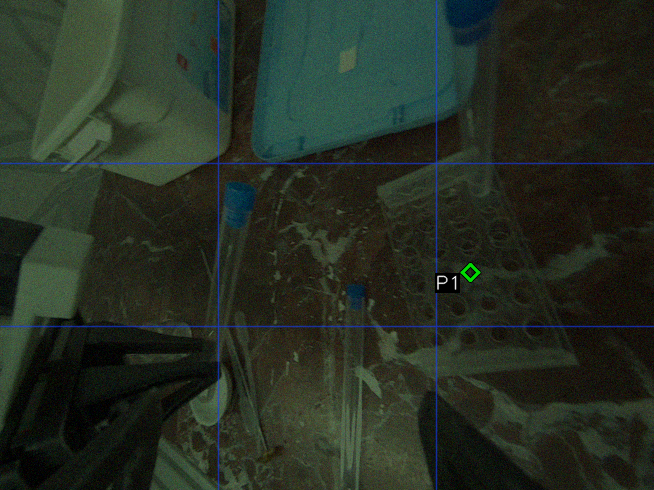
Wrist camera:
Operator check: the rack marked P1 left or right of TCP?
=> Right
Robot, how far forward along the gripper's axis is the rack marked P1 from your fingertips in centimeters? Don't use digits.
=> Eleven centimetres
